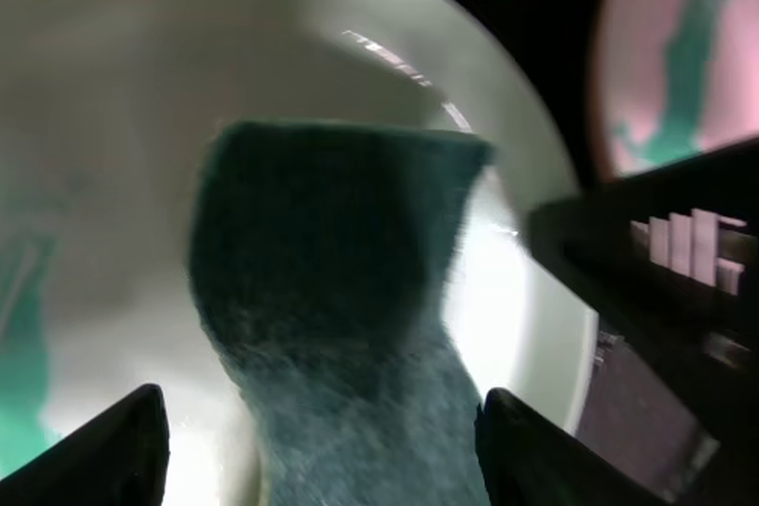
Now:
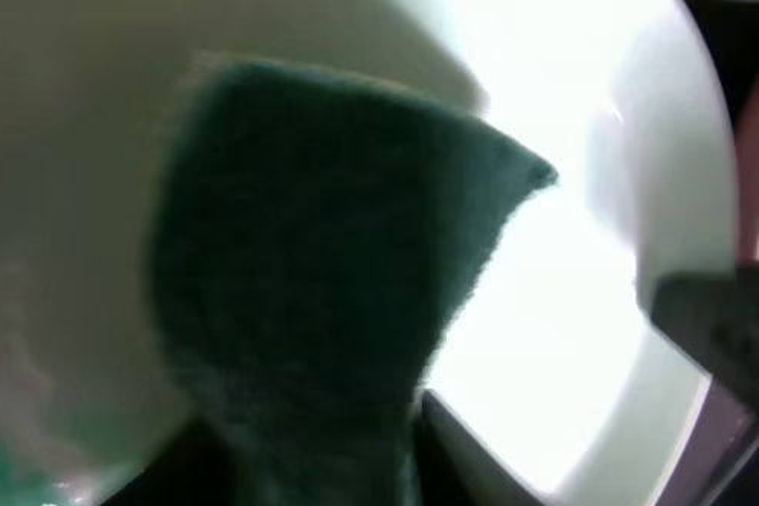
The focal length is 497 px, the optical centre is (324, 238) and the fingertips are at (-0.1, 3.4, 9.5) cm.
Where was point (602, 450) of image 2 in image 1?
[525, 369]
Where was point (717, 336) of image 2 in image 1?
[565, 250]
